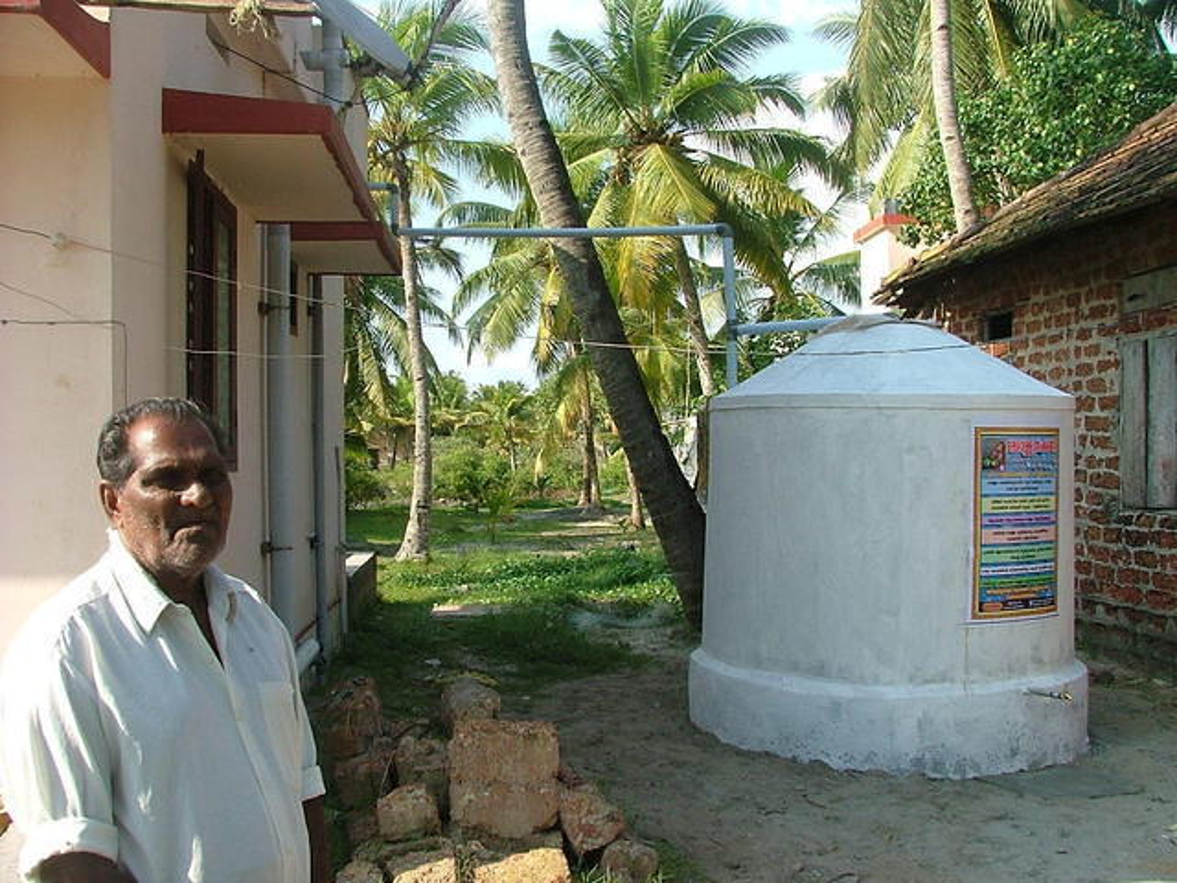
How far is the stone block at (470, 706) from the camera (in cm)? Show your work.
Edges: (441, 704), (501, 704)
Actual span ≈ 31.9 cm
Span in pixels = 501 - 441 = 60 px
Focal length ≈ 1160 px
Depth = focal length * actual span / span in pixels = 1160 * 31.9 / 60 = 616.7 cm
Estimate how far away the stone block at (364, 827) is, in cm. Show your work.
Edges: (356, 810), (356, 848)
Actual span ≈ 16.1 cm
Span in pixels = 848 - 810 = 38 px
Depth = focal length * actual span / span in pixels = 1160 * 16.1 / 38 = 491.5 cm
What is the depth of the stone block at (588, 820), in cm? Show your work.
Edges: (573, 785), (604, 848)
Actual span ≈ 28.9 cm
Span in pixels = sqrt((604 - 573)^2 + (848 - 785)^2) = 70 px
Depth = focal length * actual span / span in pixels = 1160 * 28.9 / 70 = 478.9 cm
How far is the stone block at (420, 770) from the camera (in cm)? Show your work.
Edges: (439, 739), (440, 810)
Actual span ≈ 31.7 cm
Span in pixels = sqrt((440 - 439)^2 + (810 - 739)^2) = 71 px
Depth = focal length * actual span / span in pixels = 1160 * 31.7 / 71 = 517.9 cm
